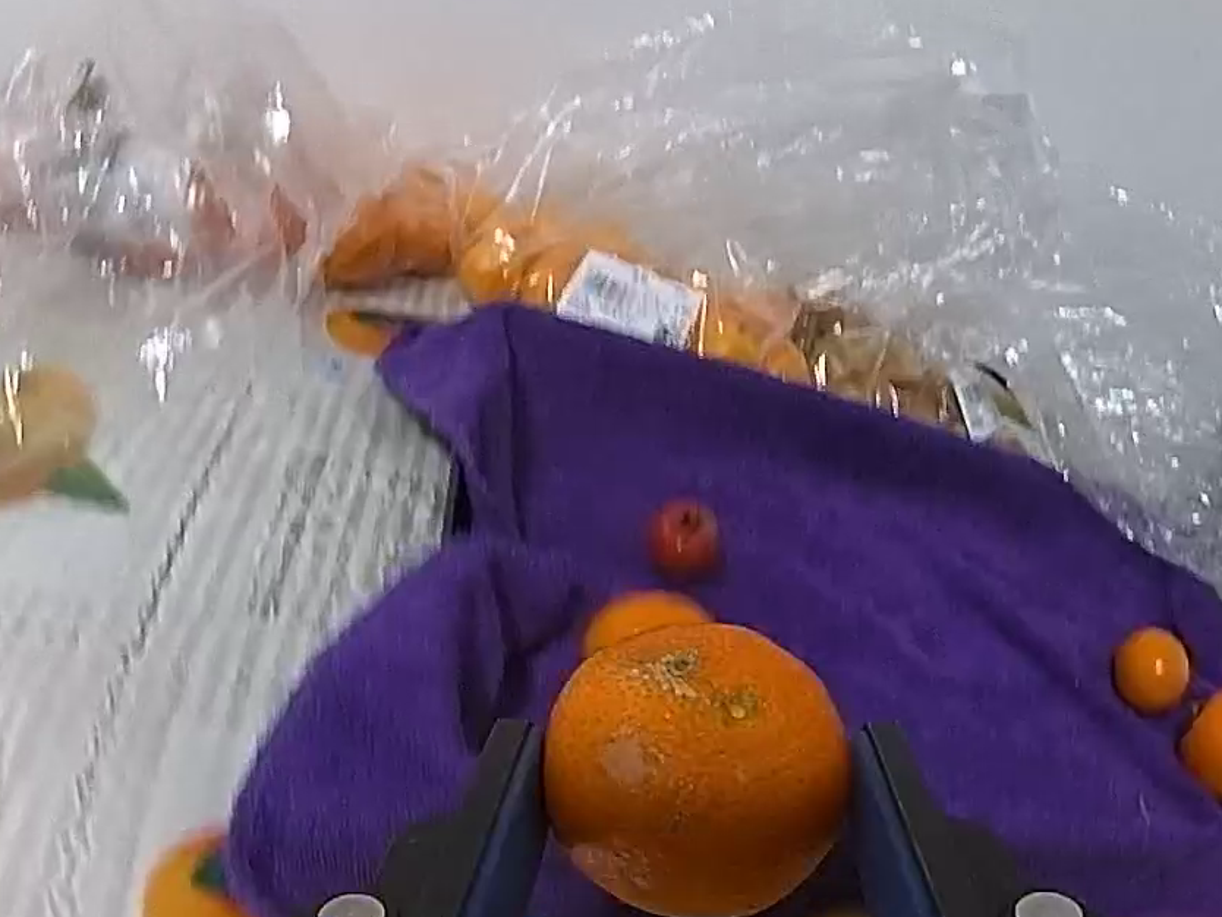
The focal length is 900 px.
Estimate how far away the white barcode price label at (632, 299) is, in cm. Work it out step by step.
True size ≈ 5.9 cm
Opposite edges: (570, 280), (698, 319)
Size in pixels = √((698 − 570)² + (319 − 280)²) = 134 px
Distance = focal length × true size ÷ size in pixels = 900 × 5.9 ÷ 134 = 39.6 cm
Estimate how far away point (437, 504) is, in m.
0.272
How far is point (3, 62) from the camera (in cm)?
34.7
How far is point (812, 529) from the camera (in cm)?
33.5
